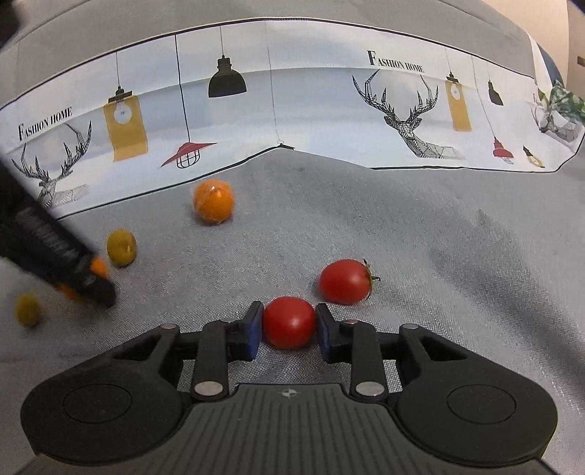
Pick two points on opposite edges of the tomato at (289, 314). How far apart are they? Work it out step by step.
True size: about 2.5 cm
Edge pixels: (289, 296), (289, 349)
Apparent size = 349 - 296 = 53 px
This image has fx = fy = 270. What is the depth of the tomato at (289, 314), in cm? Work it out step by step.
Distance = focal length * true size / apparent size = 270 * 2.5 / 53 = 12.7 cm
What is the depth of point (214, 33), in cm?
29.5
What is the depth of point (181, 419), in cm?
4.6
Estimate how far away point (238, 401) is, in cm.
5.3
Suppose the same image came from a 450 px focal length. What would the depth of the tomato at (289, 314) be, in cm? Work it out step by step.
Distance = focal length * true size / apparent size = 450 * 2.5 / 53 = 21.2 cm
